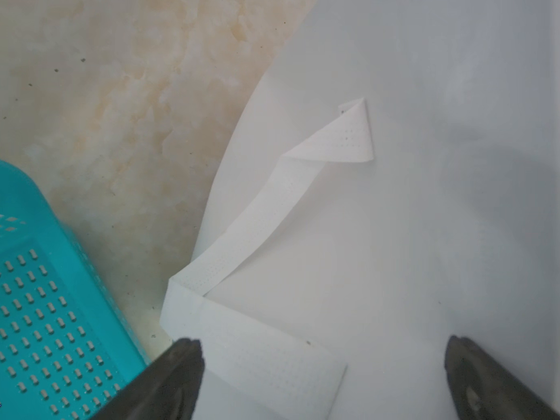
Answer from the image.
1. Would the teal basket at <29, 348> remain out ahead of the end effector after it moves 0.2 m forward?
no
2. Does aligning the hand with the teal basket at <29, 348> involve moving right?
no
